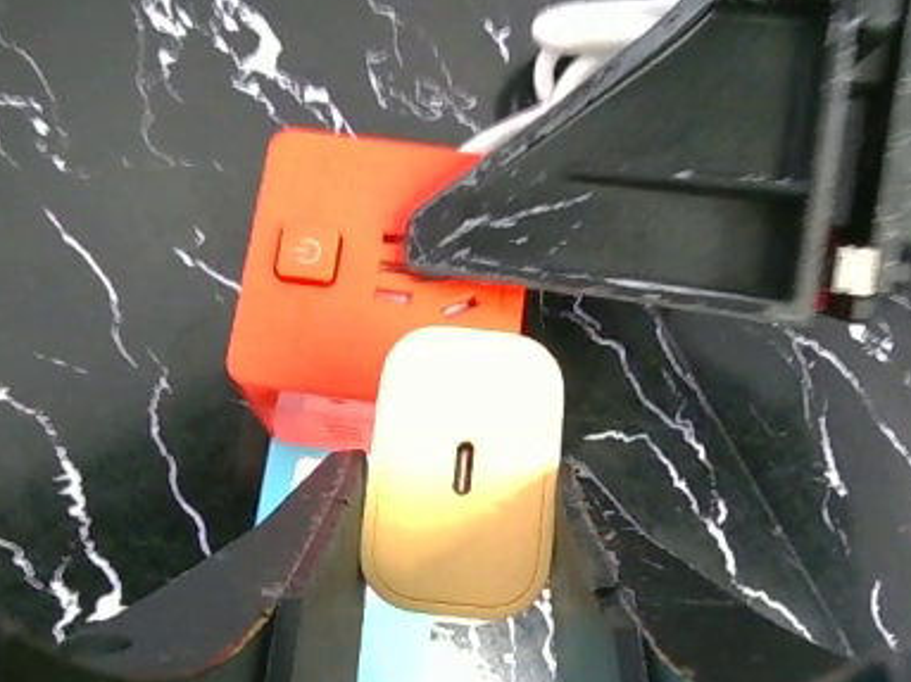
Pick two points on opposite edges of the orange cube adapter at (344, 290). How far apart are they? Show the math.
True size ≈ 5.9 cm
Opposite edges: (244, 279), (522, 312)
Size in pixels = √((522 − 244)² + (312 − 279)²) = 280 px
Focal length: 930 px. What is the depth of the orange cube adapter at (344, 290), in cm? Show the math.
Distance from the camera = focal length × true size ÷ size in pixels = 930 × 5.9 ÷ 280 = 19.6 cm
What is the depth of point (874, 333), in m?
0.333
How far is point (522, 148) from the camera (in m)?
0.186
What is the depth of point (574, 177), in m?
0.184
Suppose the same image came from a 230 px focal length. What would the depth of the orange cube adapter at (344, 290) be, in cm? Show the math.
Distance from the camera = focal length × true size ÷ size in pixels = 230 × 5.9 ÷ 280 = 4.8 cm
